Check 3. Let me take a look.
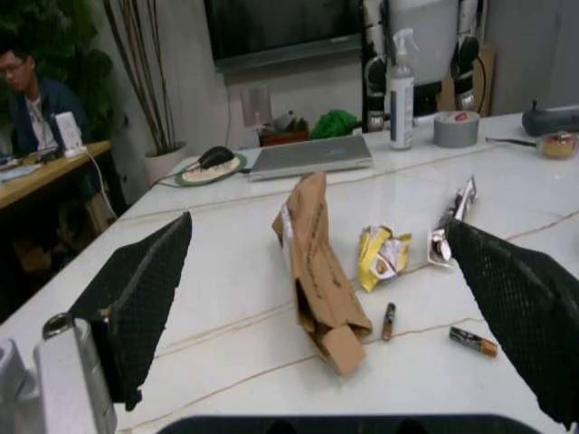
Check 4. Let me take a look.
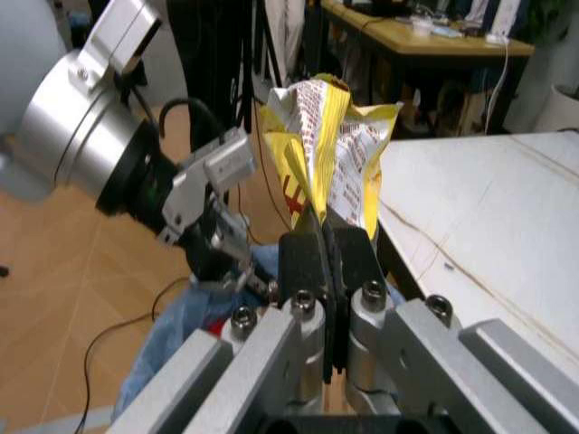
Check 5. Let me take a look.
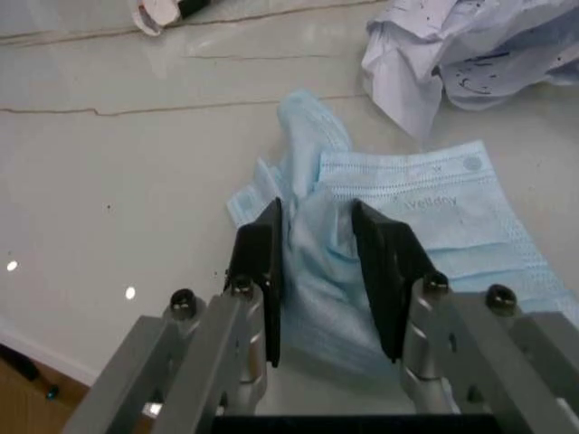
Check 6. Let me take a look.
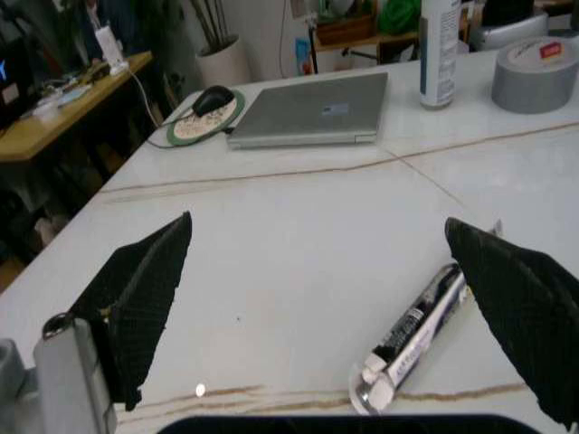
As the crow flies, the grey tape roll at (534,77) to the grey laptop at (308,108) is 0.36 meters.
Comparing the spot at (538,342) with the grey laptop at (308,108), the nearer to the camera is the spot at (538,342).
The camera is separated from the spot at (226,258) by 0.42 meters.
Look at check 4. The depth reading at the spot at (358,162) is 0.16 meters.
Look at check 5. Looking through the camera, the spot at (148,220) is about 0.14 meters away.
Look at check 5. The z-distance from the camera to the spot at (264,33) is 0.23 meters.
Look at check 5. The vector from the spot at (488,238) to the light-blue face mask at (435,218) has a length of 0.02 meters.
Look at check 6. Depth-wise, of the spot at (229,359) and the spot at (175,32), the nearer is the spot at (229,359).
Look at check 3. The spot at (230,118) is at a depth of 2.59 meters.
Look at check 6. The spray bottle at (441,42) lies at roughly 0.45 meters from the camera.
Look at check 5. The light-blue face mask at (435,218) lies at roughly 0.13 meters from the camera.
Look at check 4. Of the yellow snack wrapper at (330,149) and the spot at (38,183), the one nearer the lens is the yellow snack wrapper at (330,149).
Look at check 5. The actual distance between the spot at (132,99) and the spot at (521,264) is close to 0.23 meters.
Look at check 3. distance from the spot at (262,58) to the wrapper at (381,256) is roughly 2.18 meters
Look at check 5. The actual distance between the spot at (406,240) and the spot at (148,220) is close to 0.12 meters.
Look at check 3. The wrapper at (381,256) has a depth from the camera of 0.39 meters.
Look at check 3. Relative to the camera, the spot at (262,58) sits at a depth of 2.30 meters.
